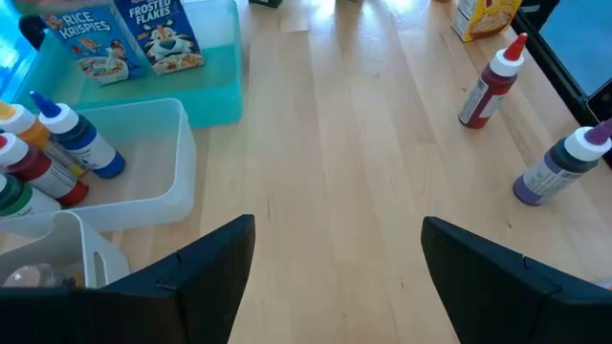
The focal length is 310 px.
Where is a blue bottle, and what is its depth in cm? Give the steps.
Pixel: (75, 134)
Endpoints: (30, 92), (119, 172)
Apparent size = √((119 − 30)² + (172 − 92)²) = 120 px
Physical size ≈ 11.5 cm
Depth = focal length × physical size / apparent size = 310 × 11.5 / 120 = 29.7 cm
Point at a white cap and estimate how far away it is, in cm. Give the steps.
Pixel: (13, 151)
Endpoints: (14, 135), (14, 163)
Apparent size = 163 − 135 = 28 px
Physical size ≈ 2.6 cm
Depth = focal length × physical size / apparent size = 310 × 2.6 / 28 = 28.8 cm
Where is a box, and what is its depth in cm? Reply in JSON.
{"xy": [483, 17], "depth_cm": 44.5}
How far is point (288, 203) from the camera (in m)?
0.342
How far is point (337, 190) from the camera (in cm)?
34.8
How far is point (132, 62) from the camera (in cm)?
42.7
